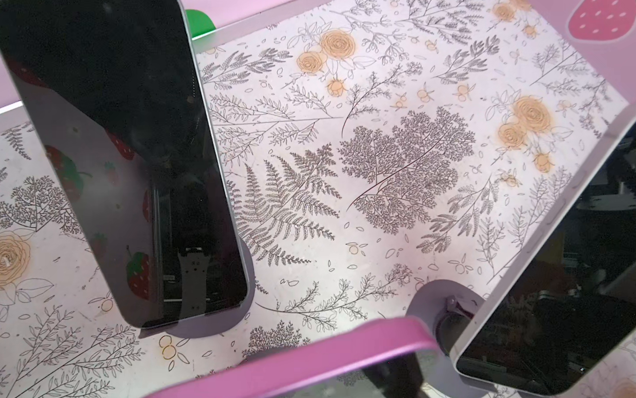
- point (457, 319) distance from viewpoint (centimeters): 24
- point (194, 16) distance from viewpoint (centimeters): 33
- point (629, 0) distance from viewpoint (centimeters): 41
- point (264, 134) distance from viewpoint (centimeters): 29
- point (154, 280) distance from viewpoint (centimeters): 15
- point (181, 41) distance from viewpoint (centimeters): 13
